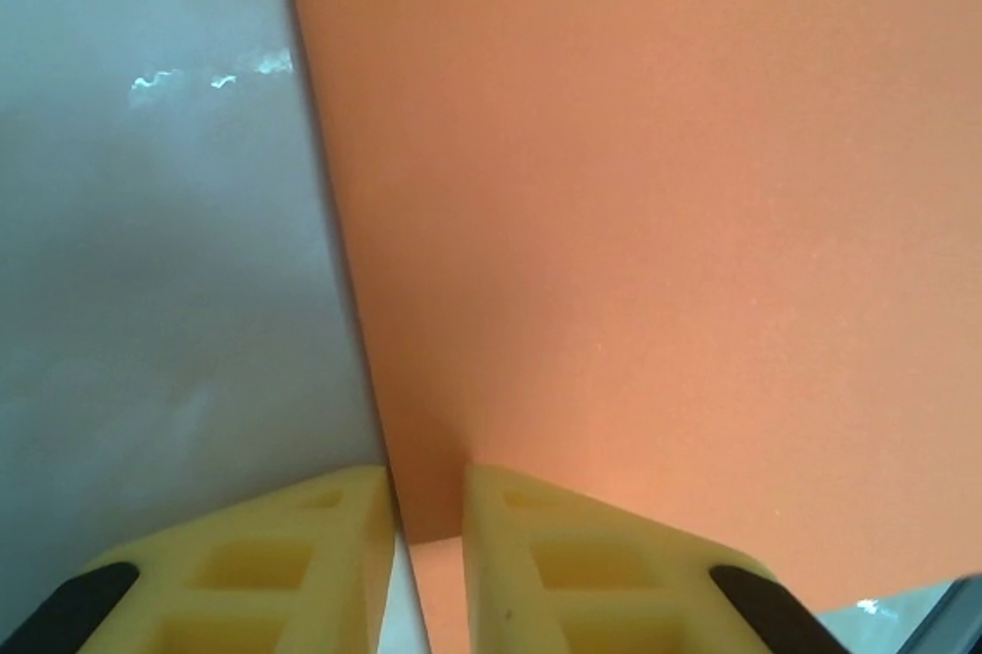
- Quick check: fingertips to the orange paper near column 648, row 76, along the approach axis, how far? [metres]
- 0.025 metres
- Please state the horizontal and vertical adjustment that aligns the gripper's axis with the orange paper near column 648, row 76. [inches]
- Right 1.2 inches, up 2.0 inches
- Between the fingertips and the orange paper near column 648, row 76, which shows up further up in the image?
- The orange paper near column 648, row 76
